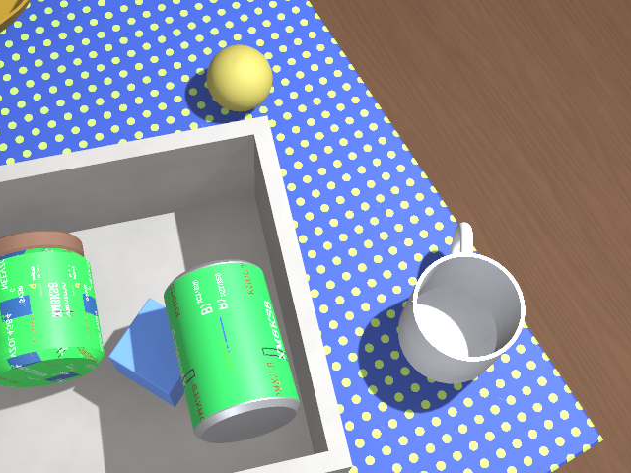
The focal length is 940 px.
1. Is the can near (230,352) less than 1000 millimetres from the camera? Return a boolean.
True
2. Quick one: depth of the ball near (240,78)?
About 781 millimetres.
3. Could you tell me how far apart the ball near (240,78) and the mug near (460,314) really are?
About 267 millimetres.
4. What is the depth value of the mug near (460,314)?
About 771 millimetres.
